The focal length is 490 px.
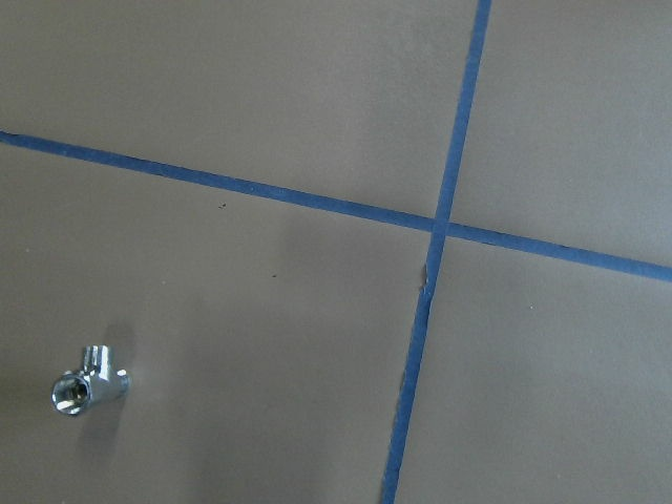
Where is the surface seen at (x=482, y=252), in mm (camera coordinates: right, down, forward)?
(105, 2, 350)

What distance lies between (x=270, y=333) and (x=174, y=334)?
0.227 feet

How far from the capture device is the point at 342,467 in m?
0.334

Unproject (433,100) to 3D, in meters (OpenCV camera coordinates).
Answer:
(0.072, -0.114, 0.367)

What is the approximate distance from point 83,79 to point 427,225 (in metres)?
0.290

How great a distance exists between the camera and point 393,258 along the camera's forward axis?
0.352 m

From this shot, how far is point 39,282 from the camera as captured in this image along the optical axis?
1.175 feet

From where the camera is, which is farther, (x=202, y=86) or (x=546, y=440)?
(x=202, y=86)

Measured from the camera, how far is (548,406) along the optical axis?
33.5cm

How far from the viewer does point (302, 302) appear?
350 millimetres

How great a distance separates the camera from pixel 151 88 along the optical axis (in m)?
0.376

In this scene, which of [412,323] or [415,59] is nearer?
[412,323]

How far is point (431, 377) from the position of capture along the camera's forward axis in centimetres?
34.0

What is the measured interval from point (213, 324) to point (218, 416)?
0.064 m

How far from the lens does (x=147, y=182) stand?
36.6cm

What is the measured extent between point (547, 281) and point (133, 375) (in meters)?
0.303

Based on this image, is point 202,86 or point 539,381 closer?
point 539,381

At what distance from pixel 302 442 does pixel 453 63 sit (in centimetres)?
30.0

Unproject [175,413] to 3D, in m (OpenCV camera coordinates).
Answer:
(-0.114, 0.115, 0.342)

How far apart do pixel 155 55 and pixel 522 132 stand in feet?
0.944

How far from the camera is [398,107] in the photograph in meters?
0.367
